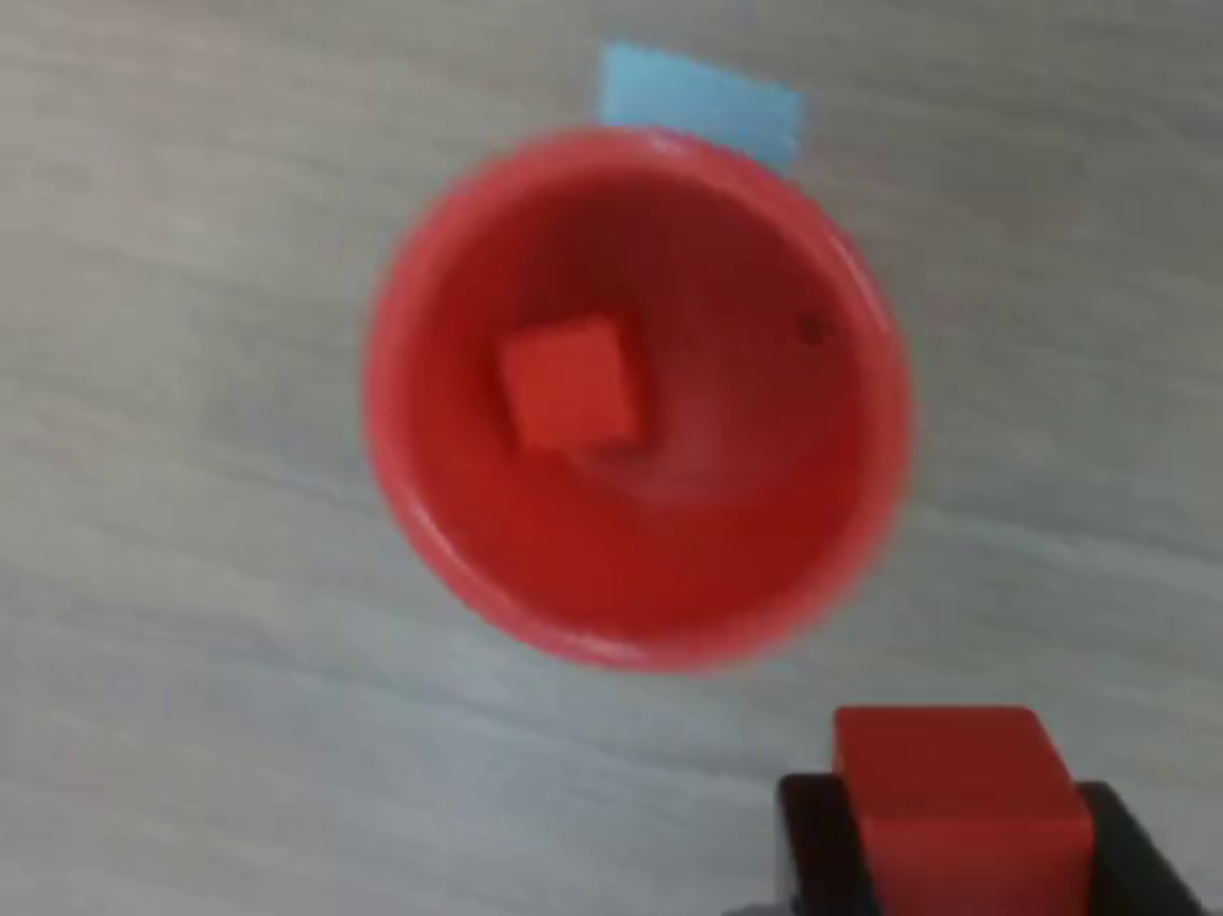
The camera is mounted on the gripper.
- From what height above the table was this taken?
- The camera is 0.288 m above the table.
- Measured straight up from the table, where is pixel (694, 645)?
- Pixel (694, 645) is 0.074 m above the table.
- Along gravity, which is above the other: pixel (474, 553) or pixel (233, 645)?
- Of pixel (474, 553) and pixel (233, 645), pixel (474, 553) is higher.
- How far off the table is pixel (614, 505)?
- Measured up from the table, pixel (614, 505) is at 0.020 m.
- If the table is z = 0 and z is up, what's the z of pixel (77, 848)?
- Pixel (77, 848) is 0.000 m above the table.
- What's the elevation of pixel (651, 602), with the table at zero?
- Measured up from the table, pixel (651, 602) is at 0.060 m.
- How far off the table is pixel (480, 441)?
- Pixel (480, 441) is 0.043 m above the table.
